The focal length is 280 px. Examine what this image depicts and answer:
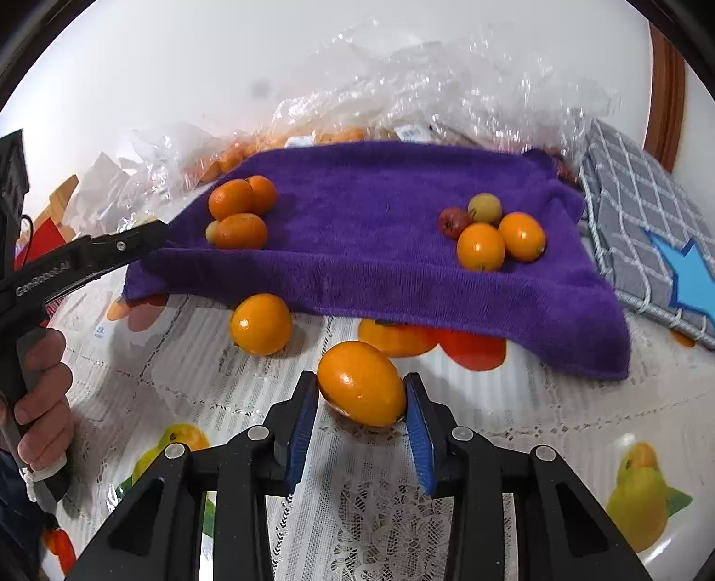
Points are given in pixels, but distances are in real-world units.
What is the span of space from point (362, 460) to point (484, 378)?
0.07m

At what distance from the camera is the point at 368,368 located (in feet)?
0.35

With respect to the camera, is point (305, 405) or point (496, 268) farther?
point (496, 268)

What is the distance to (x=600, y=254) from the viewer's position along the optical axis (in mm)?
156

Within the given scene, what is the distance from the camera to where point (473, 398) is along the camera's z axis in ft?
0.39

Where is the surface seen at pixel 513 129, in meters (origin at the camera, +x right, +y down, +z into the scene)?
(0.185, -0.196, 0.264)

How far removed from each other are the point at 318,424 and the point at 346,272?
0.249ft

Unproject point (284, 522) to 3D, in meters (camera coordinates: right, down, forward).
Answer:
(-0.031, 0.097, 0.086)

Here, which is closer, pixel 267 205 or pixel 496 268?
pixel 496 268

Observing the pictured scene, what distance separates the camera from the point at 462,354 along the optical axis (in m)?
0.14

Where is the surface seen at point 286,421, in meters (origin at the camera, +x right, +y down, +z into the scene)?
(-0.023, 0.042, 0.082)

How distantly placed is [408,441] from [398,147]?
0.28 meters

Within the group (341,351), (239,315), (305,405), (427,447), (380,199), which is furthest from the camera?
(380,199)

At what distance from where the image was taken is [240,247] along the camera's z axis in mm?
194

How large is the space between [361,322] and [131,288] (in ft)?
0.71

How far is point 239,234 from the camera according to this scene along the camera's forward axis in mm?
193

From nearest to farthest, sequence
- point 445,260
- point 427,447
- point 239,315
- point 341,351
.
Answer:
1. point 427,447
2. point 341,351
3. point 239,315
4. point 445,260

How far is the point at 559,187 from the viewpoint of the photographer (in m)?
0.17

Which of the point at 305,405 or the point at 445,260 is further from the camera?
the point at 445,260

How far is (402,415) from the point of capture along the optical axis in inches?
4.23

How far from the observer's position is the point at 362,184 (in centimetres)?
27.7

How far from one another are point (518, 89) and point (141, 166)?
519mm

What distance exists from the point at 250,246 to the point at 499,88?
1.093 feet
